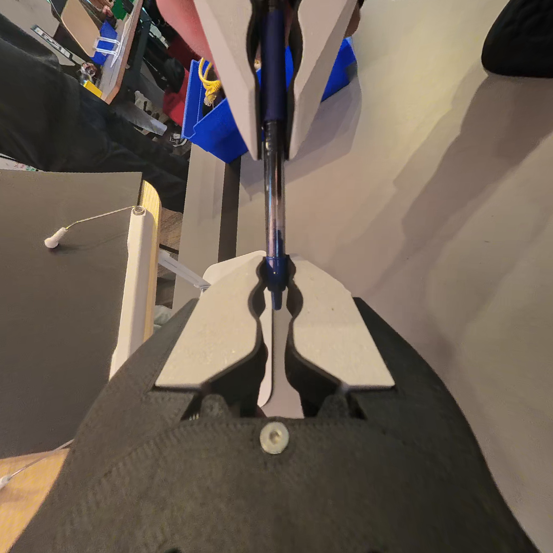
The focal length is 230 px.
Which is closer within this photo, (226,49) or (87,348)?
(226,49)

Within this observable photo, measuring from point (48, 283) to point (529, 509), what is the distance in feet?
1.414

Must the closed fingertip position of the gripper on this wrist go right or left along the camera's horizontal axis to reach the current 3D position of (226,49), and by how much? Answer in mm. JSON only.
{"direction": "left", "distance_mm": 20}

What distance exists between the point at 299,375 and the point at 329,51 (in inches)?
4.93

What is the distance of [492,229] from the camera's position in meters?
0.212

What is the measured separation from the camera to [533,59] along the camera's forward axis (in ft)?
0.702

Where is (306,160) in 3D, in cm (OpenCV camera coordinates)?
(4.8, -18.4, 36.7)

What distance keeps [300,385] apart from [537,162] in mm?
292

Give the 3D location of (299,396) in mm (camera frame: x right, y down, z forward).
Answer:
(28, 145, 281)

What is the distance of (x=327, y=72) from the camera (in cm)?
9.9

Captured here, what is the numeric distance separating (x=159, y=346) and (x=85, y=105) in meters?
1.179

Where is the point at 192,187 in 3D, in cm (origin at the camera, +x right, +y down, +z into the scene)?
(-20.4, -21.6, 56.5)

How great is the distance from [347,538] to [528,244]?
0.265 metres

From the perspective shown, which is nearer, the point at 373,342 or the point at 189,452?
the point at 189,452

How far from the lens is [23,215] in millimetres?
249

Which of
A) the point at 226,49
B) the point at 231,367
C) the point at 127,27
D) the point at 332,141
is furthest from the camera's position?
the point at 127,27

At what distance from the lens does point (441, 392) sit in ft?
0.201

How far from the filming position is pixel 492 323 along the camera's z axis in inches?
7.77

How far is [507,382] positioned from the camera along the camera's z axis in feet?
0.604

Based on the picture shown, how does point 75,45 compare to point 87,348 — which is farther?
point 75,45

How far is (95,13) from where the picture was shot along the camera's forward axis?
239.2 cm

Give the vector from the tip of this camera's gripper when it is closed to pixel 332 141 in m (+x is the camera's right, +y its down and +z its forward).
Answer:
(0.083, -0.191, 0.203)

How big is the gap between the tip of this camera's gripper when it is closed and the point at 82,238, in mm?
232

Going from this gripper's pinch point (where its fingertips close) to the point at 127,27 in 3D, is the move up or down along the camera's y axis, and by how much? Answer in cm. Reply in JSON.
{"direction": "up", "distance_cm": 200.4}

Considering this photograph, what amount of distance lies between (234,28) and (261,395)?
33.3 centimetres

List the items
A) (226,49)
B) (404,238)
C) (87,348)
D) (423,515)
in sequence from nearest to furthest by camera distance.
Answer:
1. (423,515)
2. (226,49)
3. (87,348)
4. (404,238)

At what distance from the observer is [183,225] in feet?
1.801
